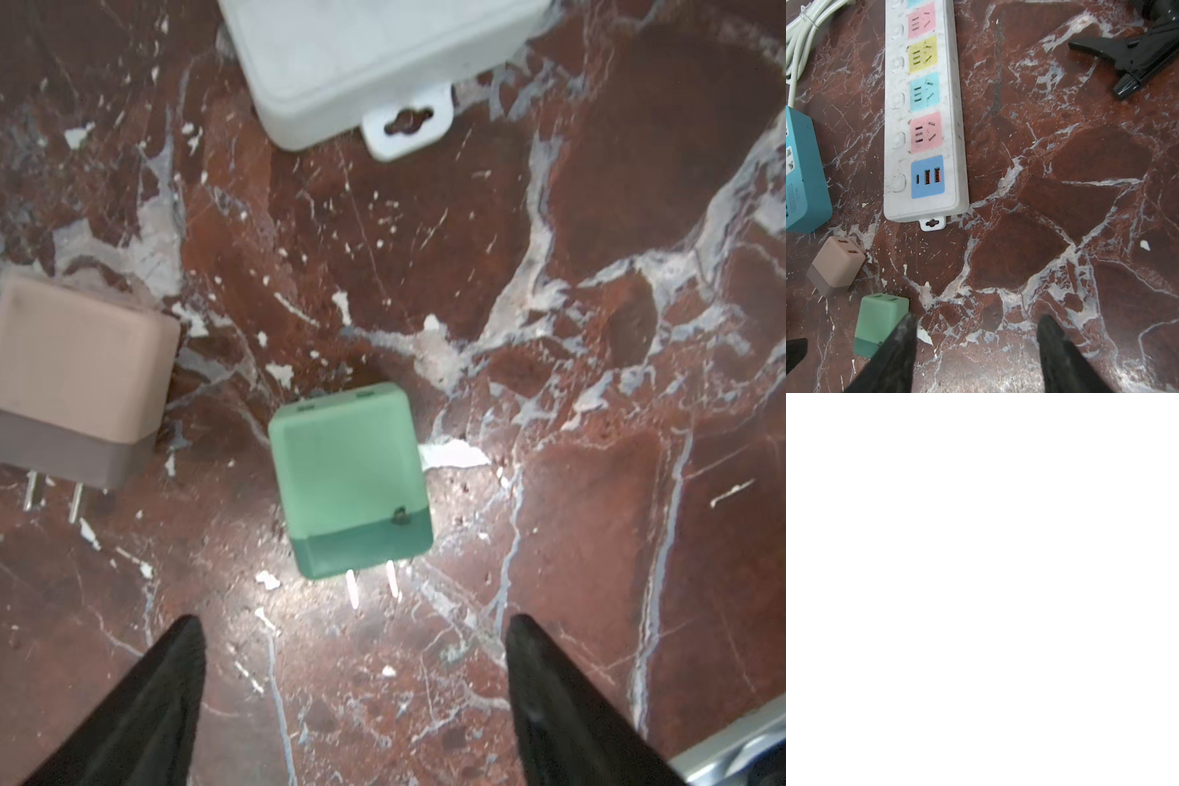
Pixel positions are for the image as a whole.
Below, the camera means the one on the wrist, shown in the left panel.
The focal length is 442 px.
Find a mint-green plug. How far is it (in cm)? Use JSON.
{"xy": [351, 480], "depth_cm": 12.3}
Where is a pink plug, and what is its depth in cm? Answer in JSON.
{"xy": [73, 381], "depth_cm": 11.4}
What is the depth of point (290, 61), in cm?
10.2
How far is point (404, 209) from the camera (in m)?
0.138
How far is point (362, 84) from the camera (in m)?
0.107
